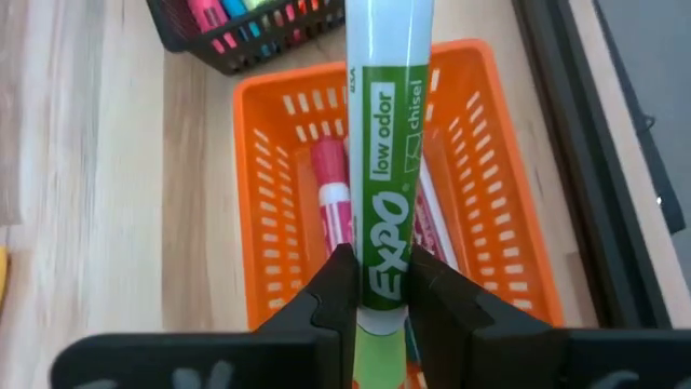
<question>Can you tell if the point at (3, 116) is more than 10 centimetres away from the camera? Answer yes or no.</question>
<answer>yes</answer>
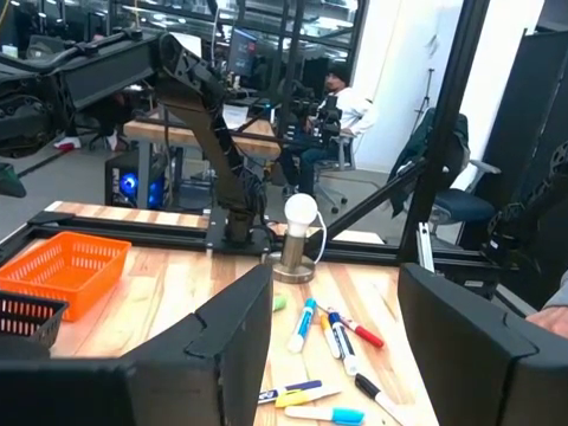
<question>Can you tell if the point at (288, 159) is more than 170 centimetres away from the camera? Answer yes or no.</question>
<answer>yes</answer>
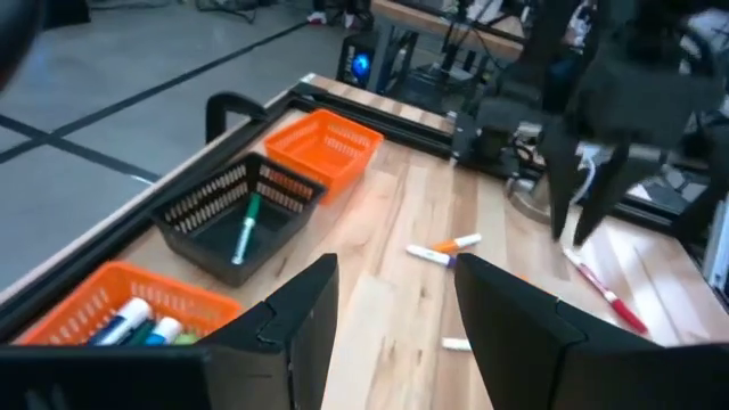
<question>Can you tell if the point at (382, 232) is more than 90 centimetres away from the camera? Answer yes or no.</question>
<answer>no</answer>
